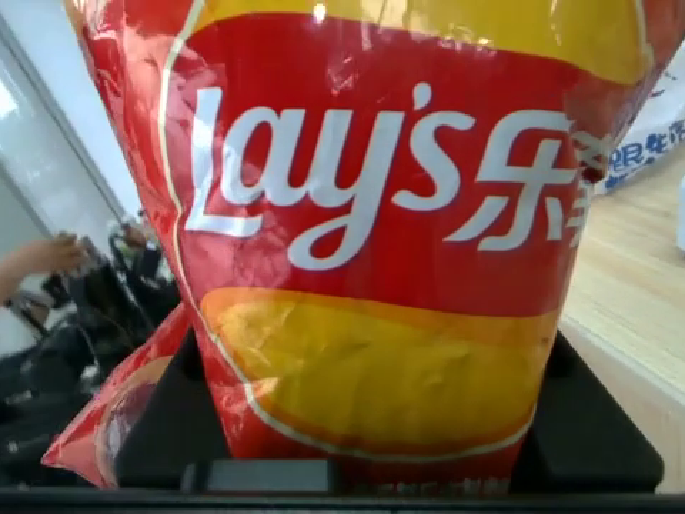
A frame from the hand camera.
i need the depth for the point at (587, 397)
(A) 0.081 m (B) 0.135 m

A

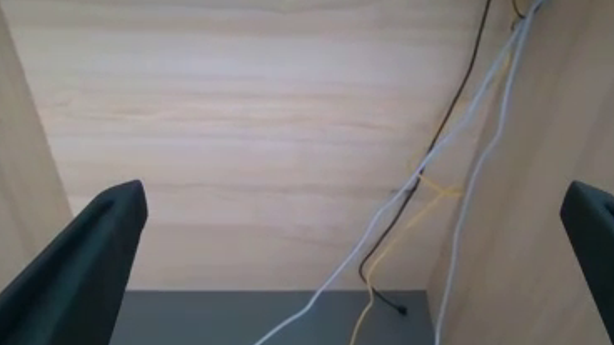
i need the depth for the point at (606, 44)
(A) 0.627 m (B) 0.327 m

A

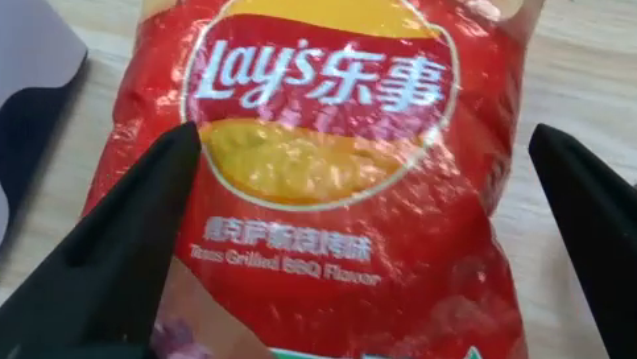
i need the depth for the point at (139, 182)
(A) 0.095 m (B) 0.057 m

A

